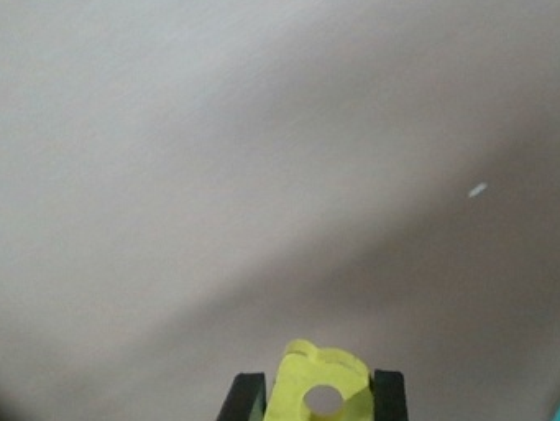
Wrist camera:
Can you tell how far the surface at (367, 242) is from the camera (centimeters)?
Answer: 22.8 centimeters.
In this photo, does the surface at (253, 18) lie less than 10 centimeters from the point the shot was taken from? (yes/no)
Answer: No.
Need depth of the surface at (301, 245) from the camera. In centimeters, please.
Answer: 23.1 centimeters.
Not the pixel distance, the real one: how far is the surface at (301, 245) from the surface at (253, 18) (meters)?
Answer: 0.080 meters.
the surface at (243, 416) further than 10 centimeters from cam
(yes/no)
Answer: Yes.
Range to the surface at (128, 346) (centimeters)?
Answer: 24.9 centimeters.
